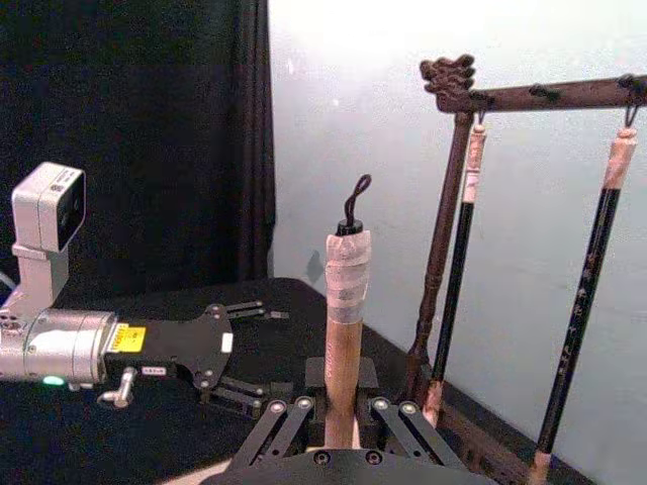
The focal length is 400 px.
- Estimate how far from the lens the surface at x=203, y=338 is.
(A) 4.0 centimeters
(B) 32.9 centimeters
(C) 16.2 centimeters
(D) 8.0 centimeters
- (B) 32.9 centimeters
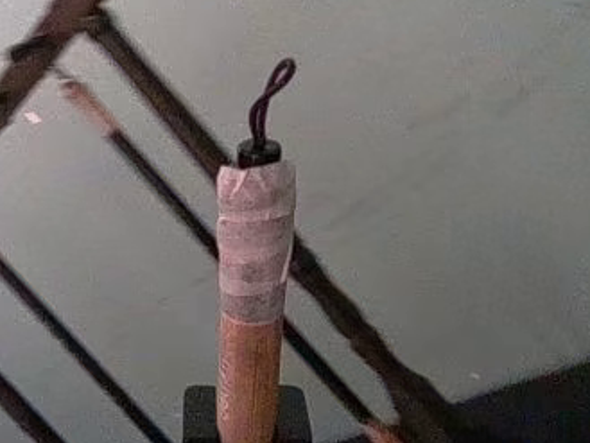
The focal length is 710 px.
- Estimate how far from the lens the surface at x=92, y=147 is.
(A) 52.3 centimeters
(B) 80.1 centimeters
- (A) 52.3 centimeters
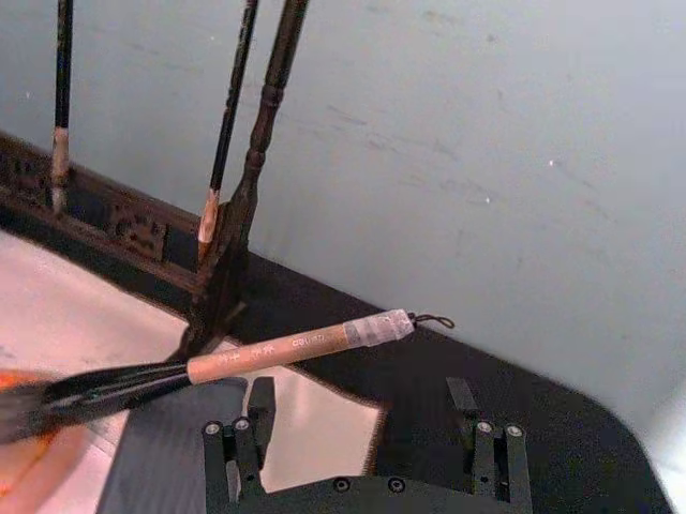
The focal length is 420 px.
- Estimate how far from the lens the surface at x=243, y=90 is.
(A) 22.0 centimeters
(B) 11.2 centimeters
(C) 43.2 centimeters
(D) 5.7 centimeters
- (C) 43.2 centimeters
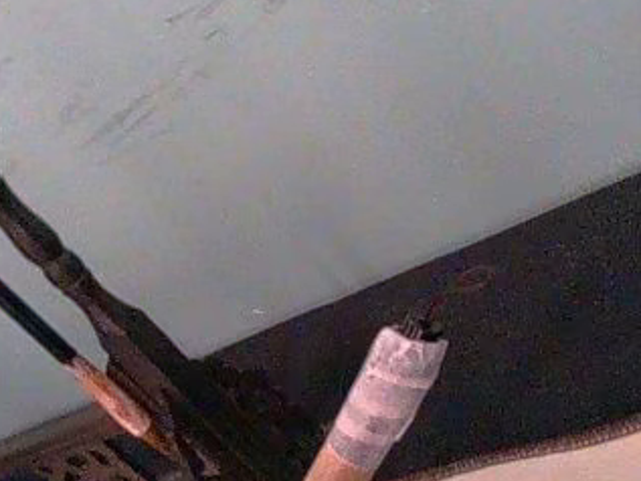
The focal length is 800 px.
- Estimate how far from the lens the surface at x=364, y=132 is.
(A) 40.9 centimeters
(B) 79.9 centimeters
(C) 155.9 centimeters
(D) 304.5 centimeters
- (A) 40.9 centimeters
